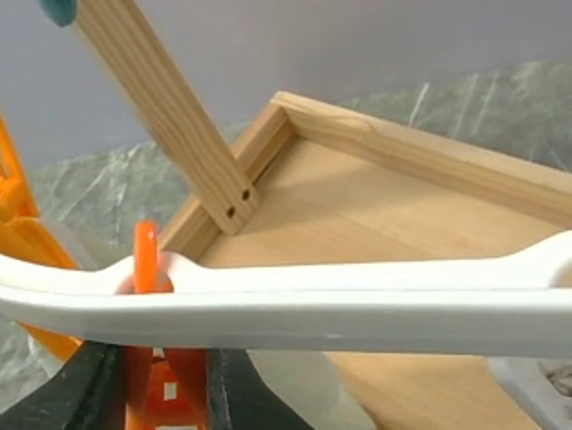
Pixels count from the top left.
The surface at <487, 381> has a depth from the camera of 52 cm.
The surface at <0, 279> has a depth from the camera of 12 cm.
The surface at <254, 30> has a depth from the camera of 69 cm.
The surface at <52, 429> has a depth from the camera of 8 cm.
The surface at <412, 341> has a depth from the camera of 10 cm.
The surface at <335, 139> has a depth from the camera of 69 cm.
The Euclidean distance from the surface at <0, 279> to the surface at <52, 429> measures 4 cm.
The camera is separated from the surface at <413, 211> by 63 cm.
